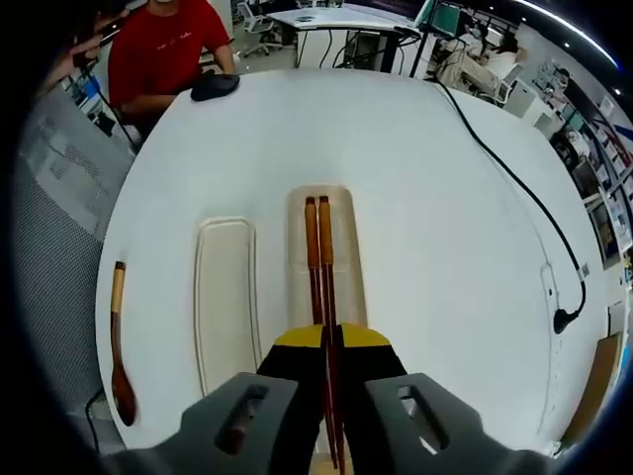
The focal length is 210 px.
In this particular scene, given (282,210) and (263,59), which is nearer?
(282,210)

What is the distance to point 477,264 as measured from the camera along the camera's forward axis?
0.167m

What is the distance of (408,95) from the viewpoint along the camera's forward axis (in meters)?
0.298

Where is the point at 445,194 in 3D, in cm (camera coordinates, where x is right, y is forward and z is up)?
(13.0, 20.1, 4.2)

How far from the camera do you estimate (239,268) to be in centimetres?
15.5

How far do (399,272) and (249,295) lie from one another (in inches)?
4.68

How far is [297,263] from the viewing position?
0.522 feet

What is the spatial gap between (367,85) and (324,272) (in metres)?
0.336

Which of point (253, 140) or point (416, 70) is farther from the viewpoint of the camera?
point (416, 70)

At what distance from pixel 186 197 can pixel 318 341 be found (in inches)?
7.52

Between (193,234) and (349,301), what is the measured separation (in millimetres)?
149

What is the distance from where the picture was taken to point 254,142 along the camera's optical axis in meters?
0.217

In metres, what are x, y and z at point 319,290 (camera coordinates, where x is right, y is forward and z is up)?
(-0.004, 0.138, -0.039)

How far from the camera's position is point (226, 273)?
0.500ft

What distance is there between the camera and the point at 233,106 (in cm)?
25.5

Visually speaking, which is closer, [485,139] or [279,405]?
[279,405]

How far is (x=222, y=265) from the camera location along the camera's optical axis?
0.508 feet

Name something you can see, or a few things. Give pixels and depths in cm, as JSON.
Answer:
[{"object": "pale case", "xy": [348, 282], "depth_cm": 15.1}]
